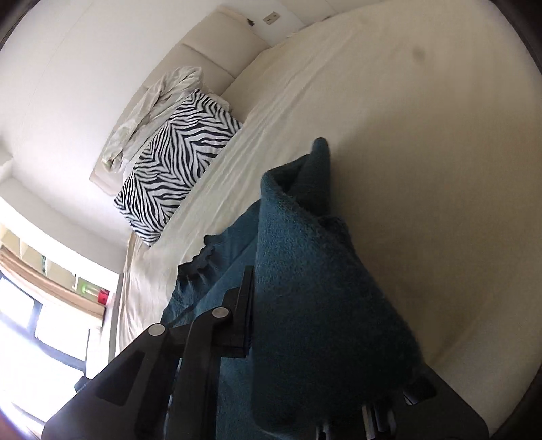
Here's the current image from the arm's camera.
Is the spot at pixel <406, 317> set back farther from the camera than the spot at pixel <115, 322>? Nope.
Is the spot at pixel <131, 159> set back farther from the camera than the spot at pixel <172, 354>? Yep.
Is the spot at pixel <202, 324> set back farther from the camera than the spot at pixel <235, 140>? Nope.
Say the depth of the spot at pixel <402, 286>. 9.5 centimetres.
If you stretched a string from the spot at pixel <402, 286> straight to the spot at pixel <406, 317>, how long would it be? It comes to 1.9 centimetres.
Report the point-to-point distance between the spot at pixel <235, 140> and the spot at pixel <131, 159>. It's about 55.7 centimetres.
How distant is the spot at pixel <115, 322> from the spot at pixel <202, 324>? Approximately 179.9 centimetres.
